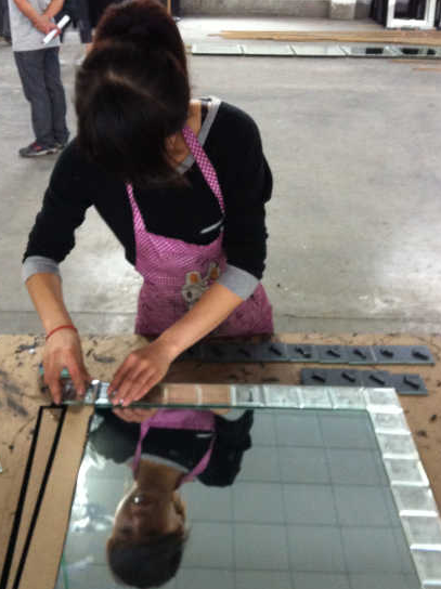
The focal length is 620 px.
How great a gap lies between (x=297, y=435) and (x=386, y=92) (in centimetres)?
485

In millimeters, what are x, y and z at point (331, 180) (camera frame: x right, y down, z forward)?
(668, -690, 3772)

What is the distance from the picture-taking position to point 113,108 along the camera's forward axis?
866 millimetres

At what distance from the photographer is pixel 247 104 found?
4.97 metres

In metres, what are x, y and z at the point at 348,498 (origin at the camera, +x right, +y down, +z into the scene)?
(0.20, 0.32, 0.96)

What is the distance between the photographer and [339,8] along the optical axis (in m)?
8.24

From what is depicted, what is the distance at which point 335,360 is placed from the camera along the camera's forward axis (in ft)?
4.23

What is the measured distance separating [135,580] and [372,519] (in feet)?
1.17

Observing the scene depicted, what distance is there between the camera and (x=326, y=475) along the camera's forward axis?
1.00 m

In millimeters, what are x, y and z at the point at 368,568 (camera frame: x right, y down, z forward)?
(207, 384, 851)

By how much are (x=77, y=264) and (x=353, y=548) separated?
2263 mm

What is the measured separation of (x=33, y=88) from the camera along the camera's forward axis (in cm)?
374

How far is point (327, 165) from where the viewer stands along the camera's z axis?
156 inches

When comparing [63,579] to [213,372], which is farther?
[213,372]

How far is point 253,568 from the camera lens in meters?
0.85

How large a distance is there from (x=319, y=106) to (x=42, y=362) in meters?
4.23

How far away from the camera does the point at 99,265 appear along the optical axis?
2906mm

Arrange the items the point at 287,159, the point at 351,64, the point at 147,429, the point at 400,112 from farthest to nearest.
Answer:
the point at 351,64 > the point at 400,112 > the point at 287,159 > the point at 147,429

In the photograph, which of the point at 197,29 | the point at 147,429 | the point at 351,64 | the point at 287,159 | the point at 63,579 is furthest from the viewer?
the point at 197,29

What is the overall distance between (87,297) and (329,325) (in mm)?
1042

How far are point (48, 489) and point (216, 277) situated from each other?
66 cm

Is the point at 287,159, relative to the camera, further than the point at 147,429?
Yes

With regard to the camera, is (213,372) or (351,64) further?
(351,64)
